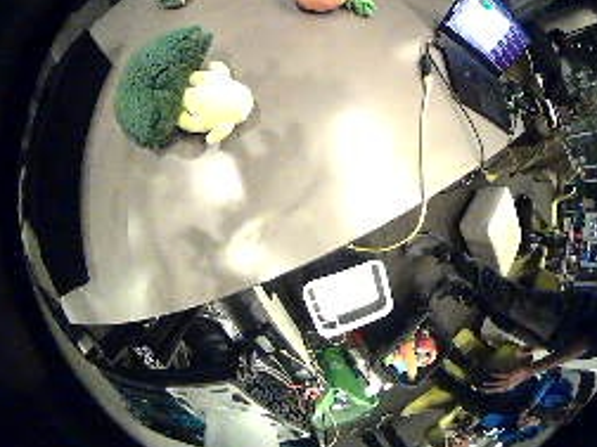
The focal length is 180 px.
The range from the camera to the surface at (x=358, y=62) is 200 mm.
Measured from the camera, the yellow toy located at (x=219, y=102) is 153 mm away.
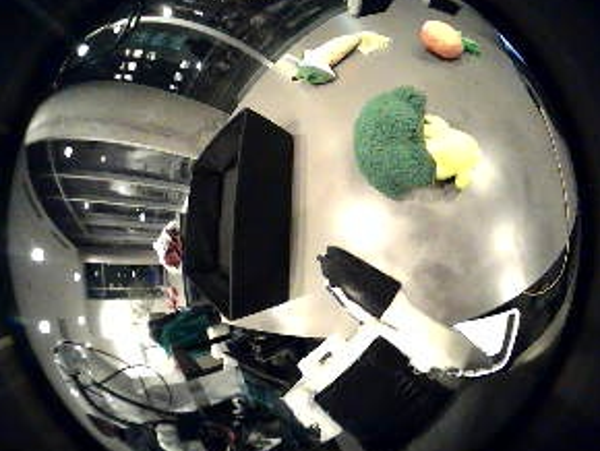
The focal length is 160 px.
The range from the camera to the surface at (x=247, y=325) is 412 mm.
Measured from the camera, the surface at (x=166, y=216) is 3863 mm away.
